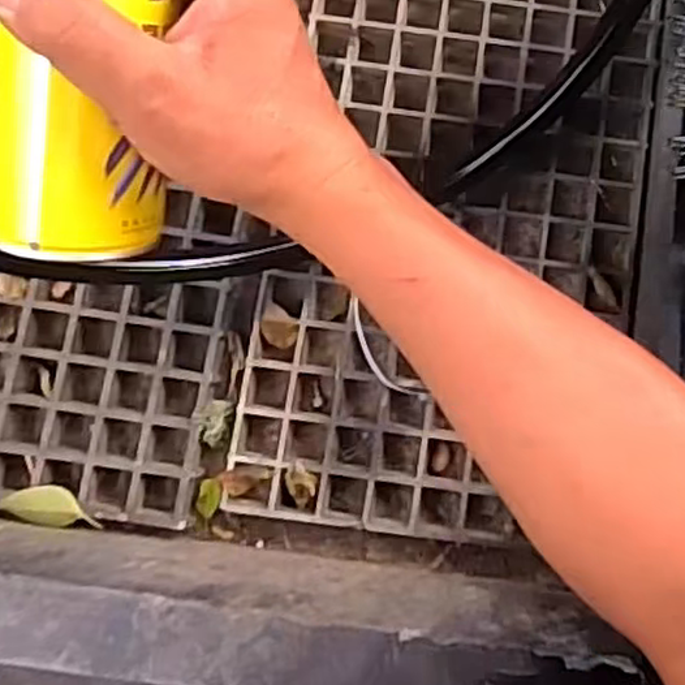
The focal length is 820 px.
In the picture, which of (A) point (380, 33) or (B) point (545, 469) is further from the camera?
(A) point (380, 33)

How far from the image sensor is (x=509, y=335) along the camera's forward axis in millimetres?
311

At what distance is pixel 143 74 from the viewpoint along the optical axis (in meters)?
0.293

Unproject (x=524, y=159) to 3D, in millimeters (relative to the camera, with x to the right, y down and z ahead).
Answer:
(164, -166, 721)

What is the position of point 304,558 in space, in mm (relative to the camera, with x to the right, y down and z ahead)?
(-25, 173, 745)

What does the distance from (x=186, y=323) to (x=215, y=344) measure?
0.120 ft

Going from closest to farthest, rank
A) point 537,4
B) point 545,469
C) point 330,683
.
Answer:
point 545,469, point 330,683, point 537,4

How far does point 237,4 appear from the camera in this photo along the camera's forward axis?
29.8 centimetres

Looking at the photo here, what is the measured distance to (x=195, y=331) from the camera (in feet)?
2.513

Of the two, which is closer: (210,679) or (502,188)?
(210,679)

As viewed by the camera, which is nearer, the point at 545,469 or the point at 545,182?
the point at 545,469

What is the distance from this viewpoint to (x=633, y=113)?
0.691 m

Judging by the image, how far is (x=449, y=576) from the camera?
73.6 centimetres

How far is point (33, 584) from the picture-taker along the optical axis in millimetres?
658

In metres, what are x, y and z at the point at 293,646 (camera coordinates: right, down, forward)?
(-0.027, 0.203, 0.629)

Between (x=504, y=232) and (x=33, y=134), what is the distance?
475 millimetres

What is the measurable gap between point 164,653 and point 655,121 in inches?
22.15

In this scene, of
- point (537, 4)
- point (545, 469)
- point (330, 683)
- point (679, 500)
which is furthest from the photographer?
point (537, 4)

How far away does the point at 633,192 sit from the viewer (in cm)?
69.7

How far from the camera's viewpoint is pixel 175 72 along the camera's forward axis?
29.5 cm

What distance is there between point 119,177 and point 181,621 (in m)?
0.396

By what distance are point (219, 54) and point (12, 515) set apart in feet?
1.895

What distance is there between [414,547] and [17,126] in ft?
1.743
